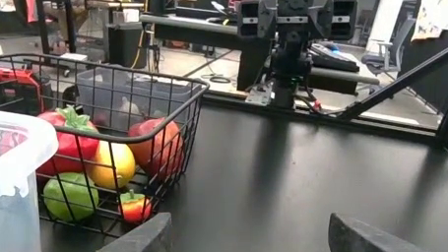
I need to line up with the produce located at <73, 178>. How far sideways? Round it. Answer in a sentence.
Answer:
Compared with the fingertips, the produce located at <73, 178> sits off to the side by 16 centimetres left.
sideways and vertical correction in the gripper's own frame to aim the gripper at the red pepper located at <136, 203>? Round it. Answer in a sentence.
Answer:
The in-plane displacement from the gripper axis to the red pepper located at <136, 203> amounts to 10 centimetres left and 9 centimetres down.
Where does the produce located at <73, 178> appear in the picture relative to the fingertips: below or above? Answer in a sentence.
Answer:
In the picture, the produce located at <73, 178> is above the fingertips.
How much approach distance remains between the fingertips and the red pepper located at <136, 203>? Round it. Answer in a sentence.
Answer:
Along the tool axis, the red pepper located at <136, 203> sits beyond the tool tip by 21 centimetres.
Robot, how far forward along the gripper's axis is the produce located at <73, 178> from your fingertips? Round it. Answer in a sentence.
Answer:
Looking down the gripper's axis, the fingertips are behind the produce located at <73, 178> by 20 centimetres.
